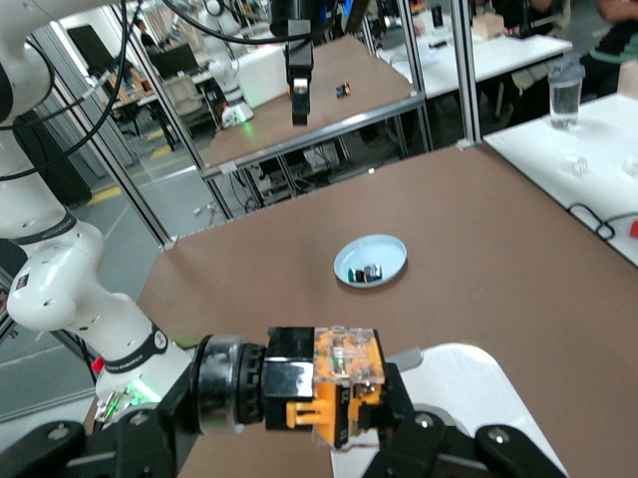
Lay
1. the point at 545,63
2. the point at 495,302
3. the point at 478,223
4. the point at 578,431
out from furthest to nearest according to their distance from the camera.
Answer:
the point at 545,63, the point at 478,223, the point at 495,302, the point at 578,431

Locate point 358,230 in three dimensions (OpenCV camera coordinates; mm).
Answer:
(106, -30, 1109)

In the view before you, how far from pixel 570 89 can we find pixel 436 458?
1339mm

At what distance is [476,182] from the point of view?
1117 mm

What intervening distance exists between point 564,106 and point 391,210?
0.625m

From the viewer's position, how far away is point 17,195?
0.579 meters

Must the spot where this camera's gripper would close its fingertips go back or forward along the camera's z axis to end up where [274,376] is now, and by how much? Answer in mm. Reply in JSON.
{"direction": "back", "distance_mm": 36}

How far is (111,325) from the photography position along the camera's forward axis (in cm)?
71.8

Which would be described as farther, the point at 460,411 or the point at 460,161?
the point at 460,161

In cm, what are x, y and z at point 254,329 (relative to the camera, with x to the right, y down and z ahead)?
(-15.9, 21.1, 92.2)

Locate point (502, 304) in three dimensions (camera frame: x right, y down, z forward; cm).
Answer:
(35.8, 12.5, 75.7)

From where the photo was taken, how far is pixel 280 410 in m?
0.125

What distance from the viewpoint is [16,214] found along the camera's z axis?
0.588m

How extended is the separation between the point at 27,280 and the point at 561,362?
2.851ft

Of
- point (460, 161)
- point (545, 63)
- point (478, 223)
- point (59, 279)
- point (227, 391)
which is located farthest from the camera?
point (545, 63)

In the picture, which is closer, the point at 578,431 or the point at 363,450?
the point at 363,450

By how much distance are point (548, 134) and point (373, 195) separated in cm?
57.7

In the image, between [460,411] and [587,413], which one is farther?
[587,413]

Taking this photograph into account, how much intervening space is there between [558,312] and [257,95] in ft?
7.577

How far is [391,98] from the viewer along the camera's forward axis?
6.346 ft

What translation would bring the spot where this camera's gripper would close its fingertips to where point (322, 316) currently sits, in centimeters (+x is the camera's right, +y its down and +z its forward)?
(1.3, 11.4, 72.5)

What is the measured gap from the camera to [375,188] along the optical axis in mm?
1271

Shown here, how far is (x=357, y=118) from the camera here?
190.7 cm

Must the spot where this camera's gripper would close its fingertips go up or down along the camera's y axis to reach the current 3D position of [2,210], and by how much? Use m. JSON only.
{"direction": "up", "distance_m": 0.106}

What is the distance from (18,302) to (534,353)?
2.753ft

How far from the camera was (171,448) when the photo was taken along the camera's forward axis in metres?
0.117

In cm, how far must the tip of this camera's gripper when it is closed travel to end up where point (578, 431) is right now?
57.9
